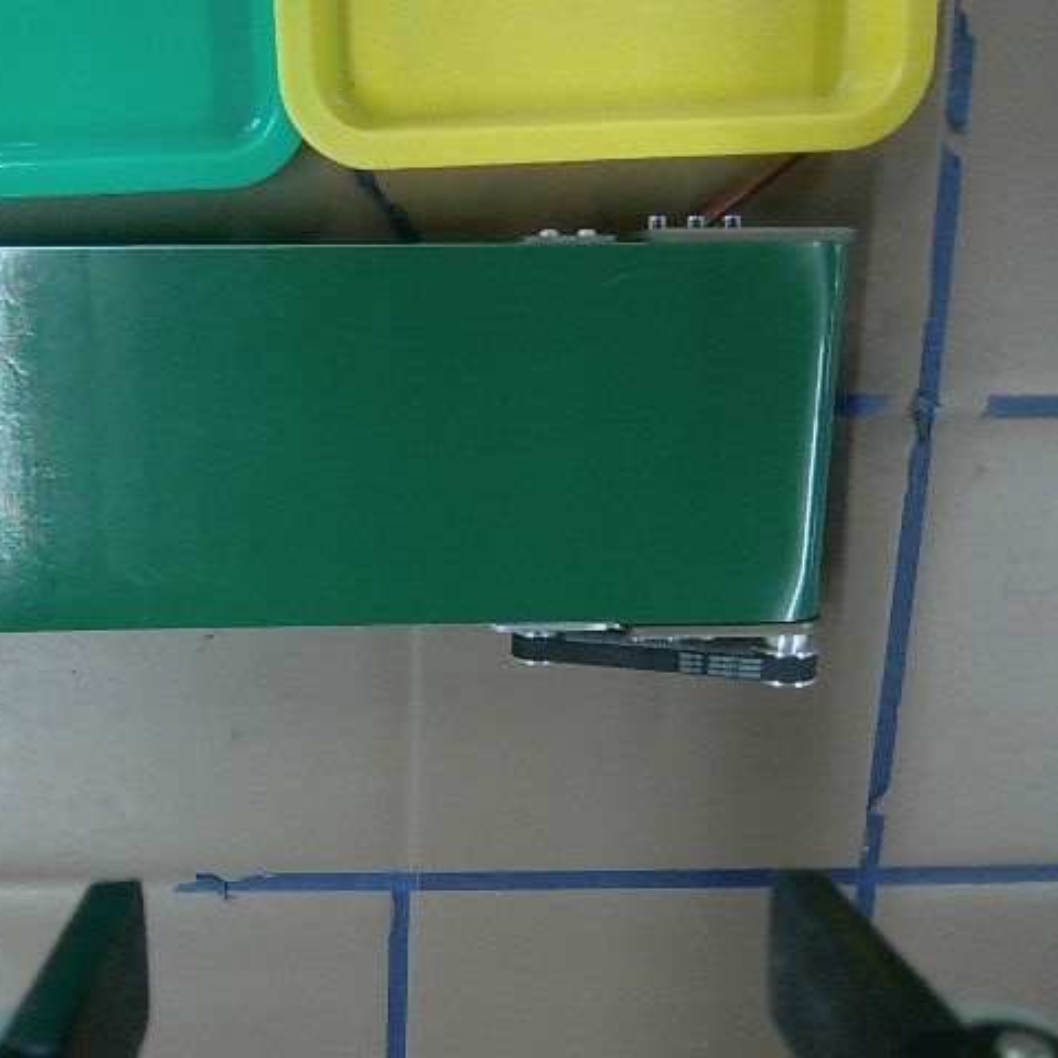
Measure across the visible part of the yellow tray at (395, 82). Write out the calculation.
Actual span ≈ 25.6 cm
Edge pixels: (283, 83), (924, 83)
Span in pixels = 924 - 283 = 641 px
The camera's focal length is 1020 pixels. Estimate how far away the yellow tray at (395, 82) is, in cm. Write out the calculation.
Depth = focal length * actual span / span in pixels = 1020 * 25.6 / 641 = 40.7 cm
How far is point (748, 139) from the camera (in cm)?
41.2
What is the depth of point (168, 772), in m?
0.50
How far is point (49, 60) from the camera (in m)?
0.42
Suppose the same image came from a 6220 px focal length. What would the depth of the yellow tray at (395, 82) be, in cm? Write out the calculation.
Depth = focal length * actual span / span in pixels = 6220 * 25.6 / 641 = 248.4 cm
